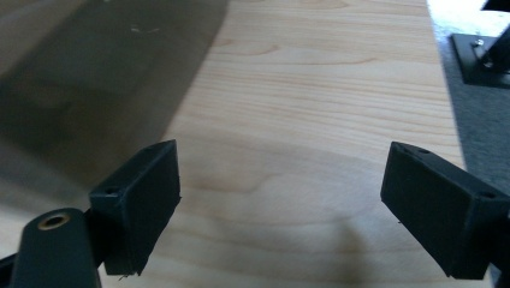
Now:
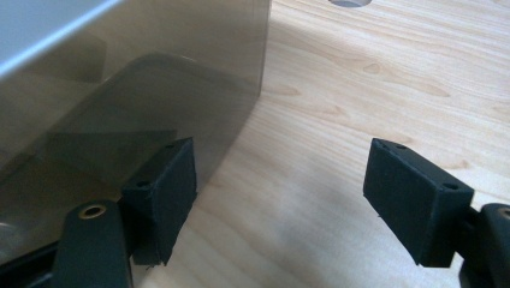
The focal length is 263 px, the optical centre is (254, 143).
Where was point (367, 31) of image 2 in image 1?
out of view
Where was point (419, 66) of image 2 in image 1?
out of view
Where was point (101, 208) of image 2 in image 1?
on the gripper
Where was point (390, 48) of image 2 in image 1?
out of view
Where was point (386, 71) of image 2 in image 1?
out of view
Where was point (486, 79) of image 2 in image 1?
out of view
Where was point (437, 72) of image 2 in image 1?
out of view
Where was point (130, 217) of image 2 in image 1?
on the gripper
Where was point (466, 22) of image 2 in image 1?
out of view
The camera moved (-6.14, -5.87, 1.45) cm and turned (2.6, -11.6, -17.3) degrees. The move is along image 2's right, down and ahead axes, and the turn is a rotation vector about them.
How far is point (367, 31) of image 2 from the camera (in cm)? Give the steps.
Match in image 1: out of view, so can't triangulate
Depth ≈ 24.5 cm
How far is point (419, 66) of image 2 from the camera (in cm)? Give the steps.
Match in image 1: out of view, so can't triangulate
Depth ≈ 21.4 cm
